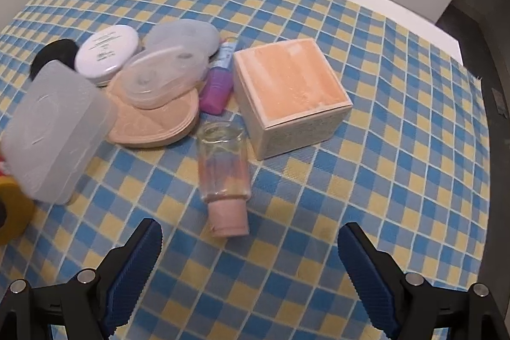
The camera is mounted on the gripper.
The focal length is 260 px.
Is it left or right that the white round compact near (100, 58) needs to move in order to be horizontally centred in the image?

right

Toward the blue-and-yellow checked cloth near (251, 335): must the white round compact shift left or right in the frame?

right

Which horizontal direction in the frame leads the white round compact to the pink cap near (227, 216)?

right

